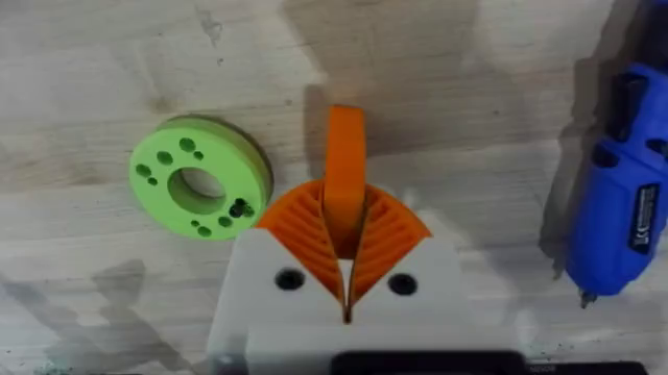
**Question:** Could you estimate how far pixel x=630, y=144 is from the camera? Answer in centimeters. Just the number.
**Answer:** 20.1

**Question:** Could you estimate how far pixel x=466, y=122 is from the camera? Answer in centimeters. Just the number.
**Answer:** 23.6

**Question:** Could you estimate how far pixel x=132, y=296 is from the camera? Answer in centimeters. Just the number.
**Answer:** 33.6

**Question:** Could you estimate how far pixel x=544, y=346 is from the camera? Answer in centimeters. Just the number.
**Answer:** 34.3

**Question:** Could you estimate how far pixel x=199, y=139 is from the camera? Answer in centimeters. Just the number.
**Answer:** 22.8

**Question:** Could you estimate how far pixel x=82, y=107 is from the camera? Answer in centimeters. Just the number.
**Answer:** 24.4

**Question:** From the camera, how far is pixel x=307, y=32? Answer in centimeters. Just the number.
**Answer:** 21.3

